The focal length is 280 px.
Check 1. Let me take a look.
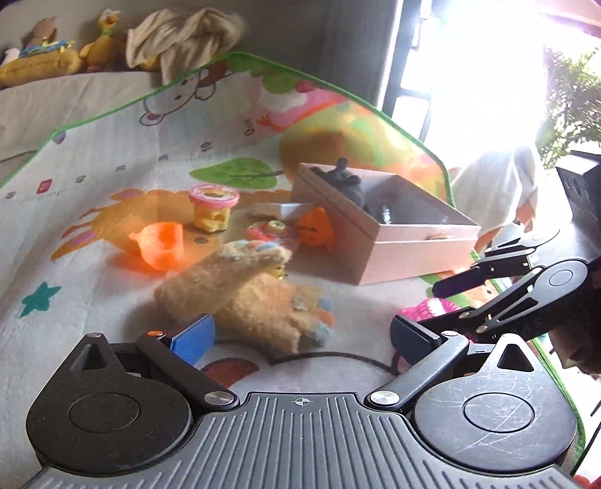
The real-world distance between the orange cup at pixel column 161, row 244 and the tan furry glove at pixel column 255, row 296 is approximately 9.8 centimeters.
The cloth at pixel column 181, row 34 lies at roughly 66.9 centimeters from the camera.
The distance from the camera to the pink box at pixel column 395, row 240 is 25.9 centimeters.
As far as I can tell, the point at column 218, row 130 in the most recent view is 56.3 centimeters from the camera.
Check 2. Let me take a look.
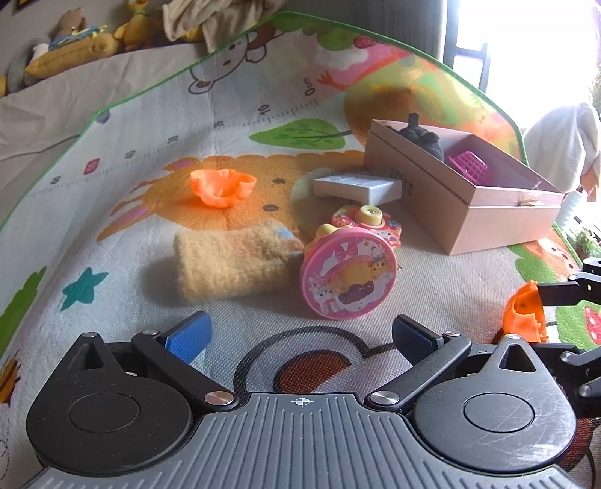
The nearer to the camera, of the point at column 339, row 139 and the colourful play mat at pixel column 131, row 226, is the colourful play mat at pixel column 131, row 226.
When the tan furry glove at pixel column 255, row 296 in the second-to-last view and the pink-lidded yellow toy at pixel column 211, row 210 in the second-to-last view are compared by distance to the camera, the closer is the tan furry glove.
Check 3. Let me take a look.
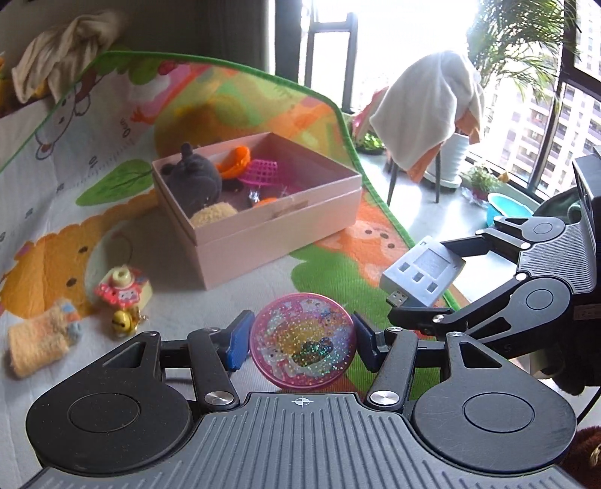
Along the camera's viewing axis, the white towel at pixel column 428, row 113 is 95.3 centimeters out.
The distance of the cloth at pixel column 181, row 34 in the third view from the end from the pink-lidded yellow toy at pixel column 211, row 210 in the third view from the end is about 83.6 centimeters.
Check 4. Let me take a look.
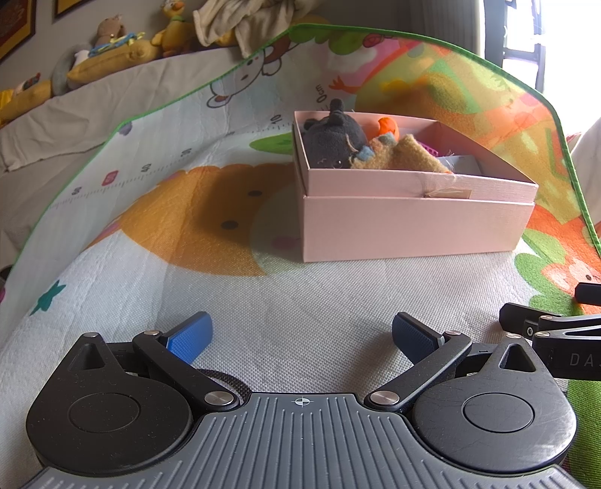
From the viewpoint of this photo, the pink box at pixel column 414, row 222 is 16.9 centimeters away.
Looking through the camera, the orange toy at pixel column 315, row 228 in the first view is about 28.7 centimeters away.
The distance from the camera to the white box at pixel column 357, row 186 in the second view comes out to 22.7 centimeters.
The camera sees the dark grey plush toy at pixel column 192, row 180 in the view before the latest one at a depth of 29.8 centimeters.
